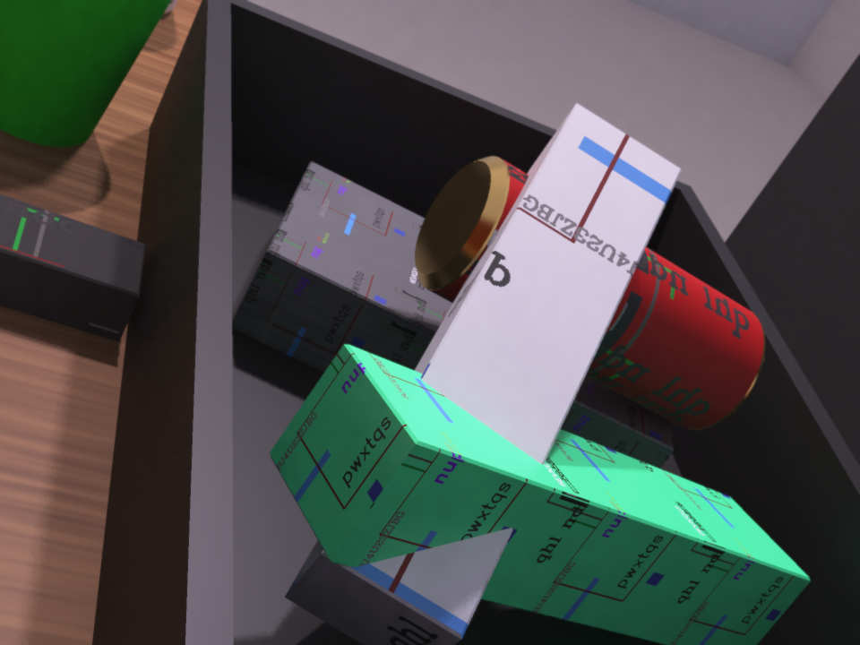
Quick one: depth of the box at (x=511, y=363)?

~365 mm

Which one is closer up, the spot at pixel (x=141, y=330) or the spot at pixel (x=394, y=184)?

the spot at pixel (x=141, y=330)

How far back is the spot at pixel (x=417, y=56) relative to the spot at pixel (x=696, y=267), as seen by the camera?

~2223 mm

Estimate how far the box at (x=511, y=363) lies from the spot at pixel (x=257, y=341) in the physical scene.

~143 mm

Based on this photo, what's the distance between the spot at pixel (x=696, y=267) and the spot at pixel (x=394, y=184)?

~149 mm

Say how far the spot at pixel (x=141, y=330) is from the spot at pixel (x=480, y=167).

~130 mm

What distance separates the spot at pixel (x=417, y=56) from the spot at pixel (x=838, y=496)?

~2453 mm

